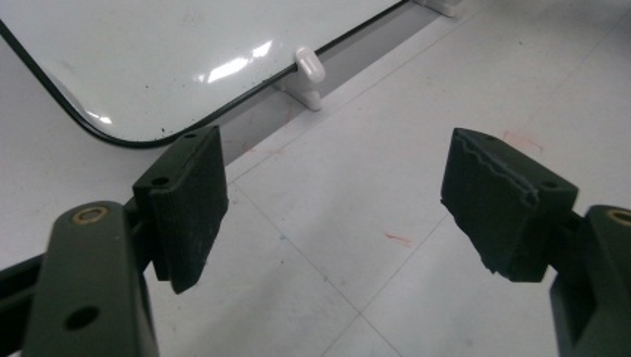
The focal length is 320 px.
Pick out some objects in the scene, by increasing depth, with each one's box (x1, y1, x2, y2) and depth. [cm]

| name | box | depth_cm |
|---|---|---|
| whiteboard | [0, 0, 399, 144] | 14.3 |
| white plastic bracket | [277, 48, 326, 112] | 19.6 |

